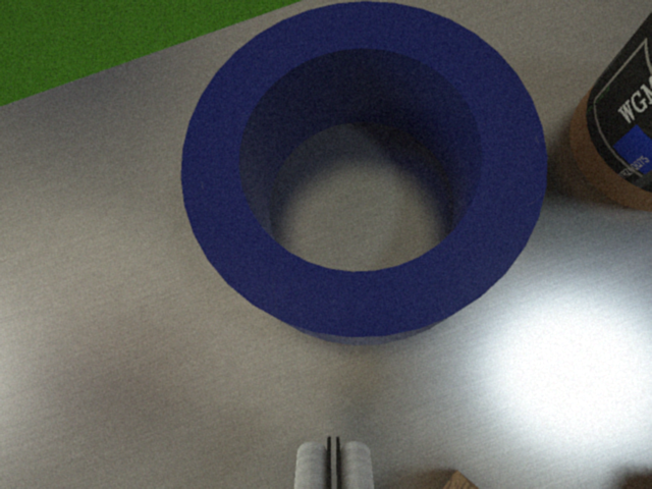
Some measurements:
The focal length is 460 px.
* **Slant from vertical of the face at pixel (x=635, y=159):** 0°
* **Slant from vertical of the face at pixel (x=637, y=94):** 0°
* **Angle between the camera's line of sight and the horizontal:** 74°
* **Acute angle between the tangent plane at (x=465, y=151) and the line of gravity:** 0°
